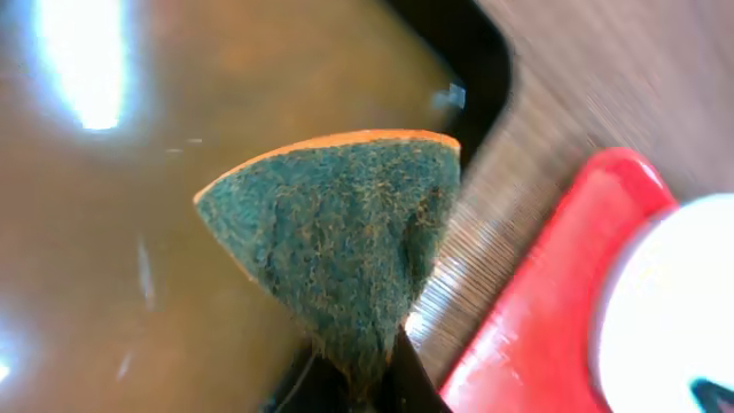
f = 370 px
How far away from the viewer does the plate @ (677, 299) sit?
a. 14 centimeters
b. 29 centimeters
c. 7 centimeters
b. 29 centimeters
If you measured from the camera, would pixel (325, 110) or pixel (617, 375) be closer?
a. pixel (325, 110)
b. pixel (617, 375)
a. pixel (325, 110)
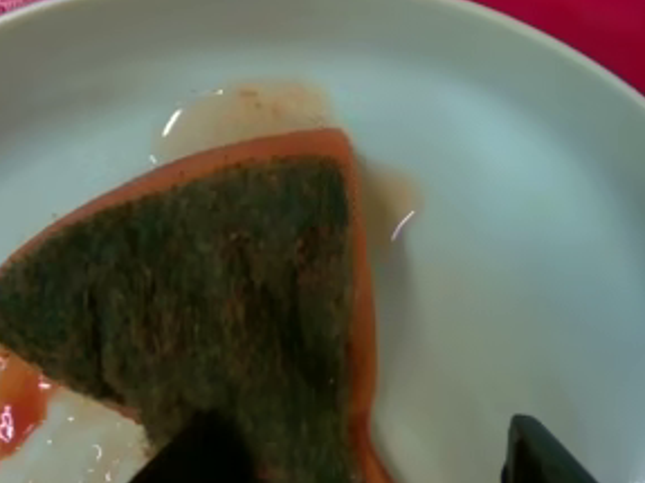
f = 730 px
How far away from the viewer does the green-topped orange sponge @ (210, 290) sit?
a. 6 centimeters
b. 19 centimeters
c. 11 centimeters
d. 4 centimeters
c. 11 centimeters
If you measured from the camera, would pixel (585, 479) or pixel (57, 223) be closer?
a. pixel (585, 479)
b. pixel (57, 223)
a. pixel (585, 479)
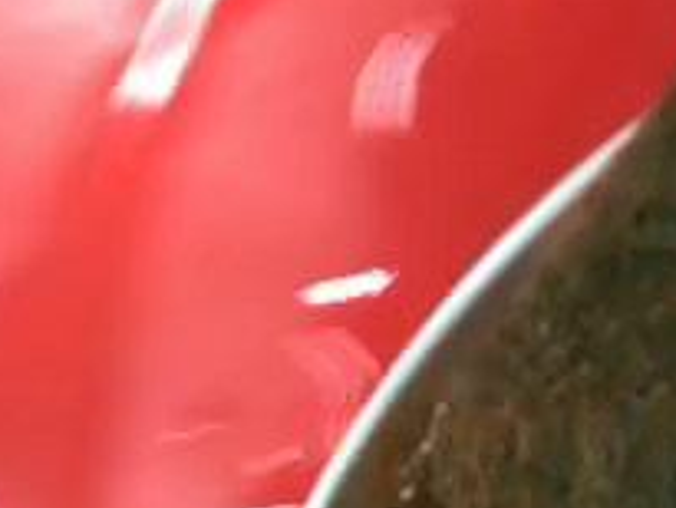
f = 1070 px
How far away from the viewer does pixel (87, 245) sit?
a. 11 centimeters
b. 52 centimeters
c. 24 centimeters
a. 11 centimeters
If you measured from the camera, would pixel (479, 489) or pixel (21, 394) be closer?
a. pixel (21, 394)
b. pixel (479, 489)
b. pixel (479, 489)
